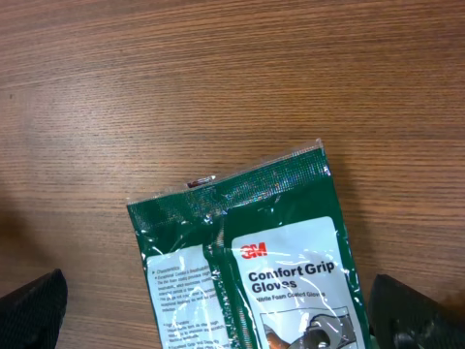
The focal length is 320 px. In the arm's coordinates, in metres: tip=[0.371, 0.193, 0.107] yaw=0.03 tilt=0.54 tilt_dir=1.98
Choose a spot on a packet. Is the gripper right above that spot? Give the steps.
Packet: pixel (252, 277)
Spot straight below the gripper: (251, 243)
Error right in the image: about 0.000 m
Error up in the image: about -0.020 m
Image right, in the arm's axes = (cos(yaw), sin(yaw)) = (cos(0.03), sin(0.03)) = (1.000, 0.030)
Image up, in the arm's axes = (-sin(yaw), cos(yaw)) = (-0.030, 1.000)
Move = error right * image right + error up * image up = 0.000 * (1.000, 0.030) + (-0.020) * (-0.030, 1.000) = (0.001, -0.020) m
Target = tip + move = (0.371, 0.193) + (0.001, -0.020) = (0.372, 0.173) m
Distance to move = sqrt(0.001^2 + (-0.020)^2) = 0.02002 m
Lined up (within 0.02 m)? 0.02002 >= 0.02, so no
